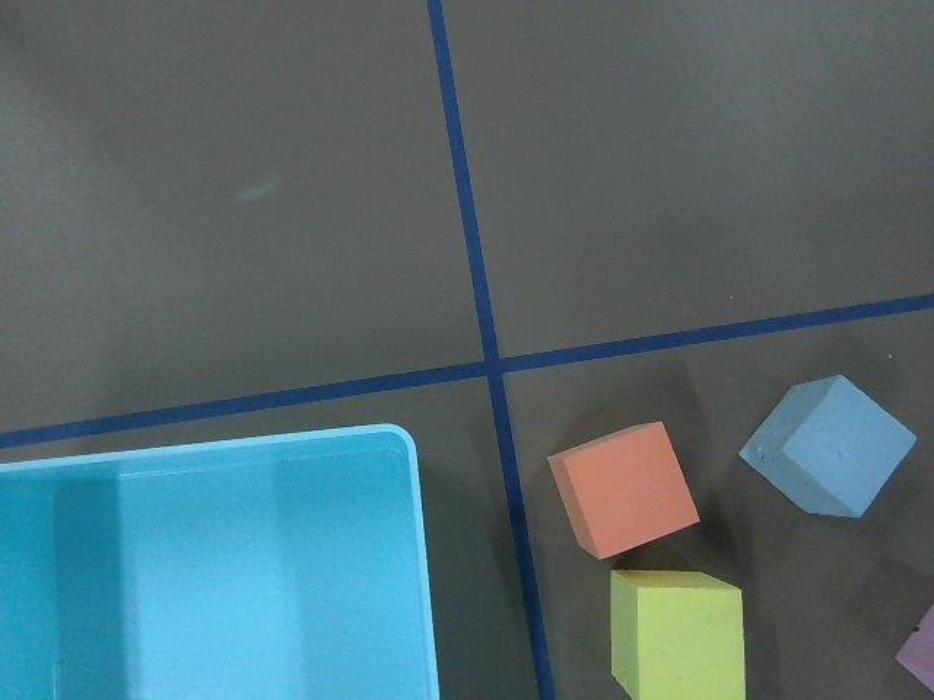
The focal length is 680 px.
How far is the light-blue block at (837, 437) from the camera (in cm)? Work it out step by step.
Actual span: about 7.9 cm
Endpoints: (790, 497), (869, 398)
Apparent span = sqrt((869 - 790)^2 + (497 - 398)^2) = 127 px
Distance = focal length * actual span / apparent span = 680 * 7.9 / 127 = 42.3 cm
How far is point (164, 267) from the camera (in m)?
0.45
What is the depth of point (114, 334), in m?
0.44
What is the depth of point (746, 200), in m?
0.47
